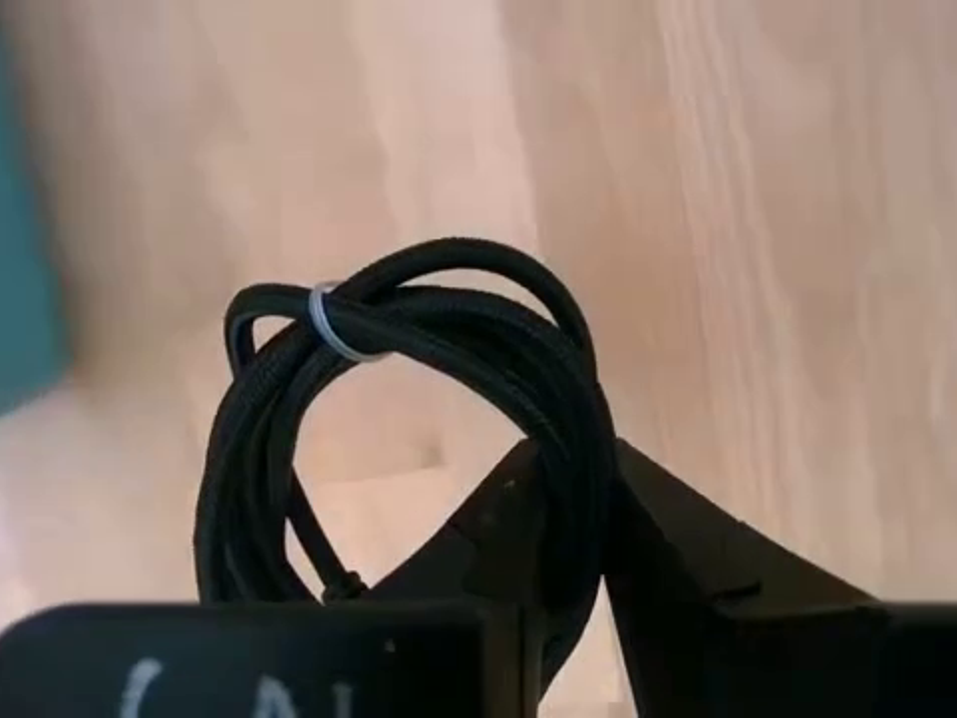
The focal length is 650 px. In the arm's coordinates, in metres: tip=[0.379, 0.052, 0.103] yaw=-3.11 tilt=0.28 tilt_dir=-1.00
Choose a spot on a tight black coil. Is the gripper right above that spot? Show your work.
Tight black coil: at (405, 389)
Spot straight below the gripper: (588, 390)
Gap right in the picture ≈ -0.061 m
Gap up in the picture ≈ -0.001 m
Picture right, in the arm's axes = (cos(yaw), sin(yaw)) = (cos(-3.11), sin(-3.11)) = (-1.000, -0.032)
Picture up, in the arm's axes = (-sin(yaw), cos(yaw)) = (0.032, -1.000)
Move = gap right × picture right + gap up × picture up = -0.061 × (-1.000, -0.032) + (-0.001) × (0.032, -1.000) = (0.061, 0.003) m
Goal = tip + move = (0.379, 0.052) + (0.061, 0.003) = (0.440, 0.055) m
Length of the move = √(0.061² + 0.003²) = 0.061 m
Lined up (within 0.02 m)? 0.061 ≥ 0.02, so no
